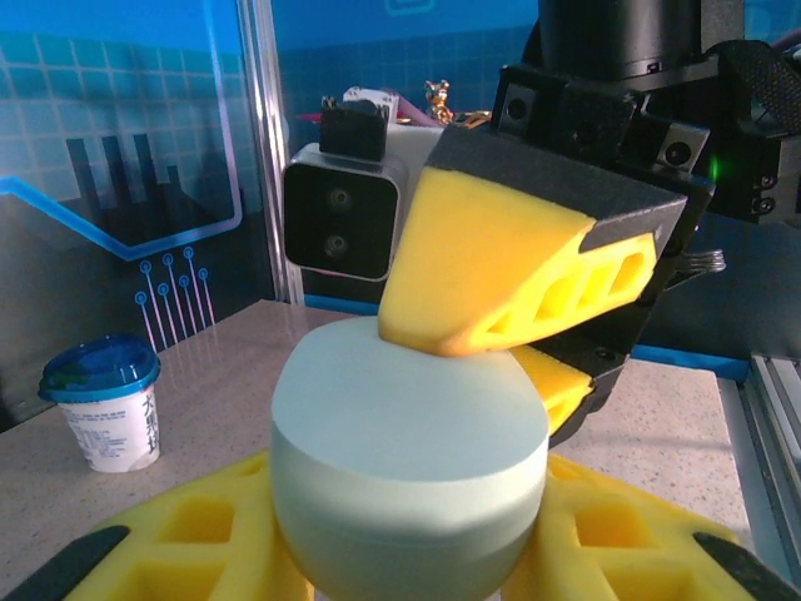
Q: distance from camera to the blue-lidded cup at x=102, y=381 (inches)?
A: I'd say 16.5 inches.
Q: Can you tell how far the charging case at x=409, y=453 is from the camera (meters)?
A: Close to 0.059 meters.
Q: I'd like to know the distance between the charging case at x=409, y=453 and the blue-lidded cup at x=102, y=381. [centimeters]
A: roughly 44.6 centimeters
